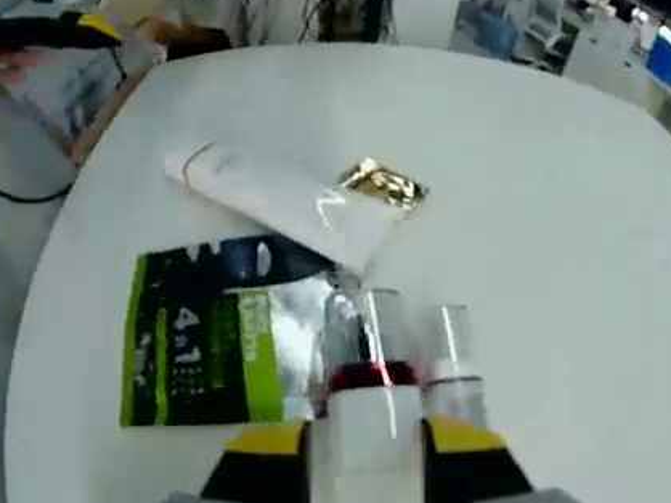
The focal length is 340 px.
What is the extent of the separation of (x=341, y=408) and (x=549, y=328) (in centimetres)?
15.2

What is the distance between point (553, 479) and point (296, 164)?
291 millimetres

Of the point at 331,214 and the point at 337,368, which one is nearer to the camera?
the point at 337,368

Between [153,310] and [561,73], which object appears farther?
[561,73]

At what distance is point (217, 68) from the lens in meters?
0.415

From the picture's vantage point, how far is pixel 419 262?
215 mm

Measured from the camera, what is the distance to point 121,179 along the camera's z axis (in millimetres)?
264

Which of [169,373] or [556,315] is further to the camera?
[556,315]

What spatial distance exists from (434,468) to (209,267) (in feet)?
0.570

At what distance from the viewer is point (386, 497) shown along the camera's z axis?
0.331 ft

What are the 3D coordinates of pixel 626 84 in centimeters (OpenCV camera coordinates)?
(201.3, -125.1, 148.1)

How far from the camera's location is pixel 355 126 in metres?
0.313

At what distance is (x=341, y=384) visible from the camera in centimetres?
13.3

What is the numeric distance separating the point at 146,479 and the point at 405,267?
0.201 metres

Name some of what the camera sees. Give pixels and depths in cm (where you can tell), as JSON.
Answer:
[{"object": "white bottle", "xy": [368, 497], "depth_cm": 10.2}, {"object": "sachet", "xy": [203, 352], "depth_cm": 16.9}, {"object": "clear bottle", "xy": [448, 357]}]

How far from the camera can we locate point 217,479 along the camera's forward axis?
6.5cm

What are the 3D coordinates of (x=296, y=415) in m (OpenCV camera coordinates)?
(-0.021, 0.081, 0.152)

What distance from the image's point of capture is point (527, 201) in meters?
0.260
